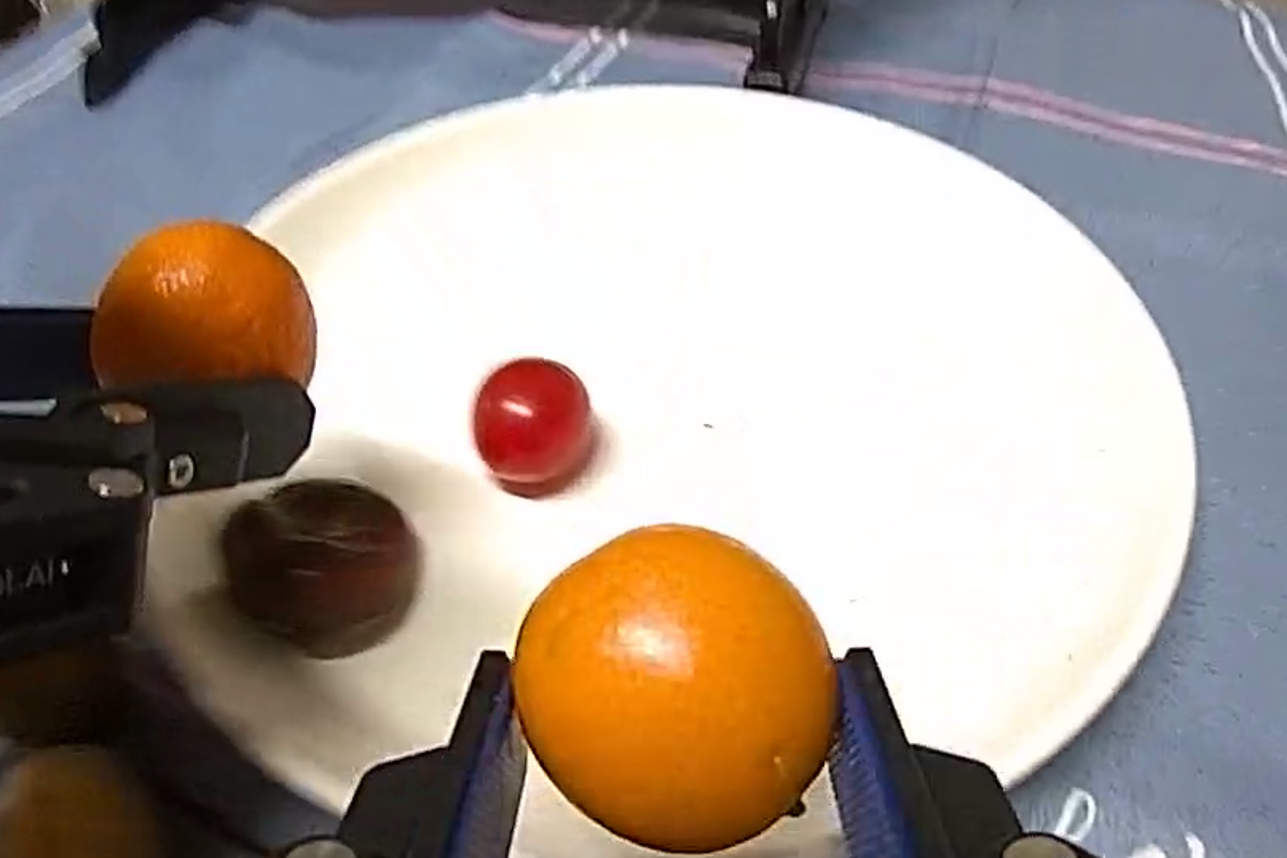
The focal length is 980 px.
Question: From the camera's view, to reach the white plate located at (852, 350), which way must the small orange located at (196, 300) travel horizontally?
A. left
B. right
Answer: B. right

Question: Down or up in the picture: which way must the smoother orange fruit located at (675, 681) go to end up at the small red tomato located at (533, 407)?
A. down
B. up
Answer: B. up

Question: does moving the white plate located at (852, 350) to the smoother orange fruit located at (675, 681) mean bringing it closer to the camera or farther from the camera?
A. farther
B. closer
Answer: B. closer

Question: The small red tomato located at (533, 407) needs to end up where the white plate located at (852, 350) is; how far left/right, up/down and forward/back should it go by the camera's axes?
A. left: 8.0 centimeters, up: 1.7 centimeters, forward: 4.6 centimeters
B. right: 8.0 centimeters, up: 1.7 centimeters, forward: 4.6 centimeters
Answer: B. right: 8.0 centimeters, up: 1.7 centimeters, forward: 4.6 centimeters

